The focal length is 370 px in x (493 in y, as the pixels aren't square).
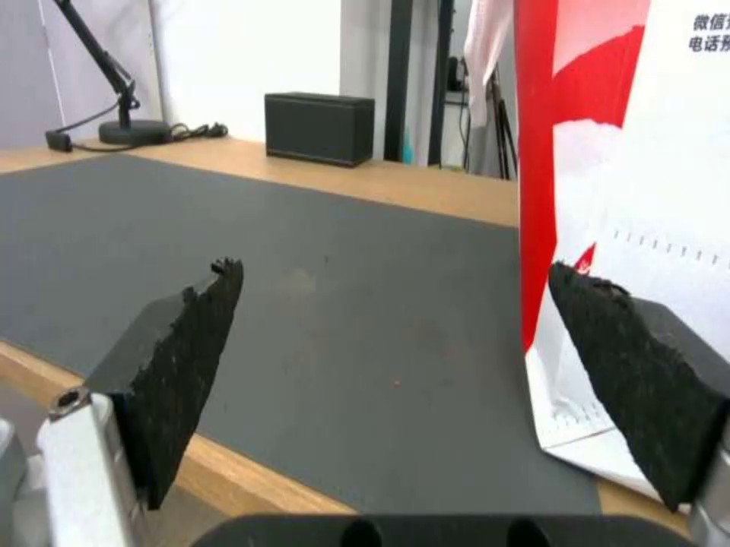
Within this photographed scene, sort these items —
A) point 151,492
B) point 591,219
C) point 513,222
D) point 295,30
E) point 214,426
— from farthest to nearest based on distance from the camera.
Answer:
1. point 295,30
2. point 513,222
3. point 214,426
4. point 591,219
5. point 151,492

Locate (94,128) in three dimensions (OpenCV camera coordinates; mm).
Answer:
(-802, -337, 1080)

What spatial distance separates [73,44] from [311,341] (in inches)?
46.78

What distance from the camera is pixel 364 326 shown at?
12.91 inches

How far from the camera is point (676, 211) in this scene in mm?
166

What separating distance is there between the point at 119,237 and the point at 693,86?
0.524 m

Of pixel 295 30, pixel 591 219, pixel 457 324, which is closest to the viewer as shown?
pixel 591 219

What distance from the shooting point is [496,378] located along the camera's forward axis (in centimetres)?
28.1

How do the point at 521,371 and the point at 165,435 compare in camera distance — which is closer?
the point at 165,435

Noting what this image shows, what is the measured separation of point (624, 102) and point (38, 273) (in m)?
0.499

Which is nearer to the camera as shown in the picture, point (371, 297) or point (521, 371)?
point (521, 371)

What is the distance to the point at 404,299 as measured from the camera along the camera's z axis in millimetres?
365

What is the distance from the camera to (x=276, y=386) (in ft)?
0.876

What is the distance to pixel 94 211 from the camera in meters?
0.500

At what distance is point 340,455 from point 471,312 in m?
0.182

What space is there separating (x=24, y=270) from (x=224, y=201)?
0.241 metres

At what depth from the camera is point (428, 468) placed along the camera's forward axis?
219 millimetres

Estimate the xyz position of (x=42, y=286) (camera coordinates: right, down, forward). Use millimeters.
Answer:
(-312, 4, 354)

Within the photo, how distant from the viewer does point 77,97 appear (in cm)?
107.6

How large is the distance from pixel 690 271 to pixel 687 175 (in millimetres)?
33

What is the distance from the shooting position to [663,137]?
0.164 metres

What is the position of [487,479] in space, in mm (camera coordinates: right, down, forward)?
(69, 86, 213)

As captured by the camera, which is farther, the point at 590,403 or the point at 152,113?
the point at 152,113
